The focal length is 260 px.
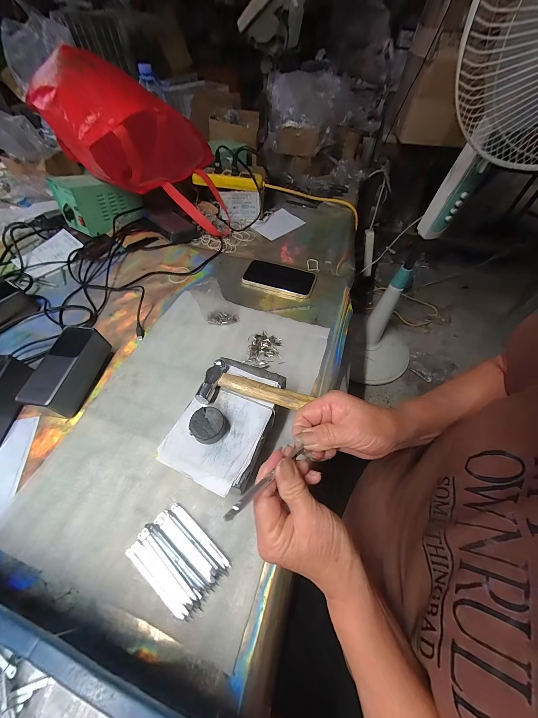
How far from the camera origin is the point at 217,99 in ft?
3.709

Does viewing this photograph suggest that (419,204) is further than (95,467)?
Yes

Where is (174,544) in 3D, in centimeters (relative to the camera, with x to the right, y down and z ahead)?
(-10.6, 20.7, 29.0)

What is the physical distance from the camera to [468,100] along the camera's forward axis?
1.261ft

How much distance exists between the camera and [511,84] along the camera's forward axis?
1.137ft

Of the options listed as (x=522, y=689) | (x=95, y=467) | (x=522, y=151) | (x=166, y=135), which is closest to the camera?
(x=522, y=689)

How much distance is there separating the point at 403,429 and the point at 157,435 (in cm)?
30.6

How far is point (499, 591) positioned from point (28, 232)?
3.084 feet

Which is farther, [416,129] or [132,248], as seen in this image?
[416,129]

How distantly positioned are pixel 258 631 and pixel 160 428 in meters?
0.248

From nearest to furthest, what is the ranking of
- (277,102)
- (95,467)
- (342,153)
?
(95,467), (277,102), (342,153)

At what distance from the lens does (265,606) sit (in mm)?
266

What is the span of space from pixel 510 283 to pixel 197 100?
5.269 feet

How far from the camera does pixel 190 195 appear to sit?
2.220 ft

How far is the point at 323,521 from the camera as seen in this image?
0.199 meters

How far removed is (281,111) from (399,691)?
3.442 feet

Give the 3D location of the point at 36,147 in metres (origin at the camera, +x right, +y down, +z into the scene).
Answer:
(-0.627, -0.569, 0.700)

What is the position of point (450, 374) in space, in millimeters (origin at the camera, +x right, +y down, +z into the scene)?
(692, 61, 988)

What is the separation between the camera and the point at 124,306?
19.57 inches

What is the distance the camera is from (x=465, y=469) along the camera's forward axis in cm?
21.8

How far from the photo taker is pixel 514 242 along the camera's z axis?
115.9cm

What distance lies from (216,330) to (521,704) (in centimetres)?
46.5
